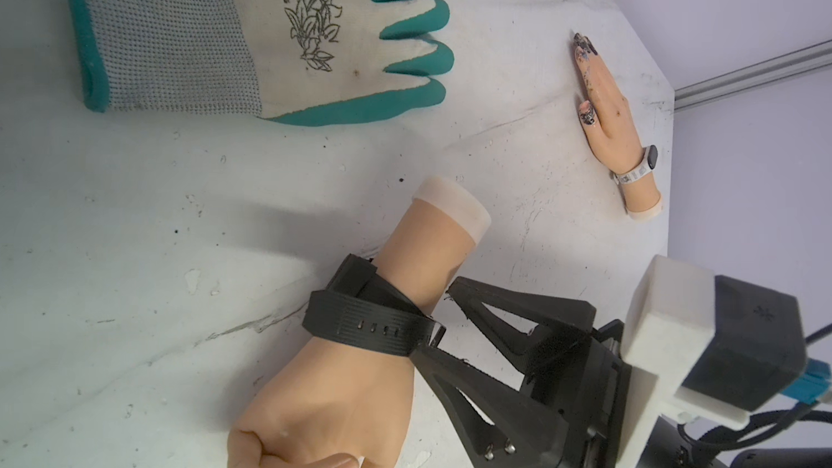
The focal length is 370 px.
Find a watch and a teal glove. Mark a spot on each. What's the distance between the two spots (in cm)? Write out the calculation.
Watch: pixel (647, 165), depth ≈ 49.6 cm
Teal glove: pixel (289, 40), depth ≈ 20.8 cm
Difference in the image plane ≈ 35.4 cm
Depth difference = 49.6 - 20.8 = 28.8 cm
Straight-line distance = sqrt(difference in the image plane^2 + depth difference^2) = sqrt(35.4^2 + 28.8^2) = 45.6 cm
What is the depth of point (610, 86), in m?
0.456
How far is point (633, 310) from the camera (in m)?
0.140
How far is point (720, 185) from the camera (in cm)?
72.5
